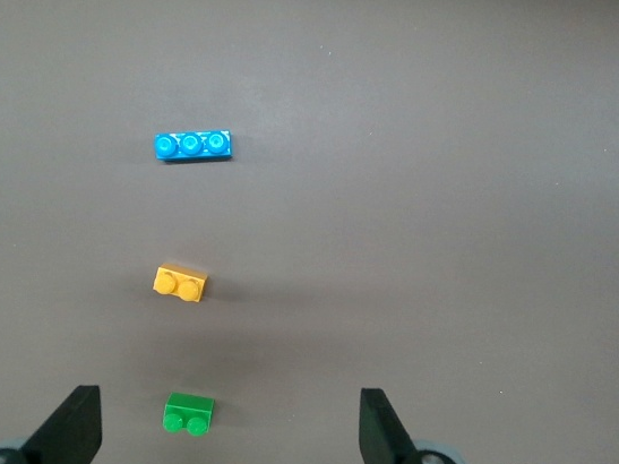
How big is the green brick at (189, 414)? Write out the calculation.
Actual size ≈ 6.3 cm
Endpoints: (164, 410), (211, 418)
Apparent size = √((211 − 164)² + (418 − 410)²) = 48 px
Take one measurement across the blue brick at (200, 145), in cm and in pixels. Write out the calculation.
Actual size ≈ 9.3 cm
Endpoints: (154, 148), (230, 144)
Apparent size = √((230 − 154)² + (148 − 144)²) = 76 px
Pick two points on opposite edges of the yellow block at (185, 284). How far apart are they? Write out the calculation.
Actual size ≈ 6.1 cm
Endpoints: (157, 276), (202, 289)
Apparent size = √((202 − 157)² + (289 − 276)²) = 47 px
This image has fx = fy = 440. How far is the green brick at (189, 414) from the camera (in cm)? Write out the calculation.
Depth = focal length × actual size / apparent size = 440 × 6.3 / 48 = 57.8 cm
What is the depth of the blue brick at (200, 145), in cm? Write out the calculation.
Depth = focal length × actual size / apparent size = 440 × 9.3 / 76 = 53.8 cm
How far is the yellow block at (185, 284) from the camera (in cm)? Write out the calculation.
Depth = focal length × actual size / apparent size = 440 × 6.1 / 47 = 57.1 cm
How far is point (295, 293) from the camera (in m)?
0.611
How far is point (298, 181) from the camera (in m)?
0.595
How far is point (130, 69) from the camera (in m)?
0.576
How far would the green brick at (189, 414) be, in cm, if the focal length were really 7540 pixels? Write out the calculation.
Depth = focal length × actual size / apparent size = 7540 × 6.3 / 48 = 989.6 cm
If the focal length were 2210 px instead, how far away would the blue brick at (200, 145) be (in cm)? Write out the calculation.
Depth = focal length × actual size / apparent size = 2210 × 9.3 / 76 = 270.4 cm
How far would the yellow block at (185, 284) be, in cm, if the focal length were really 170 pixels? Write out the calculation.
Depth = focal length × actual size / apparent size = 170 × 6.1 / 47 = 22.1 cm
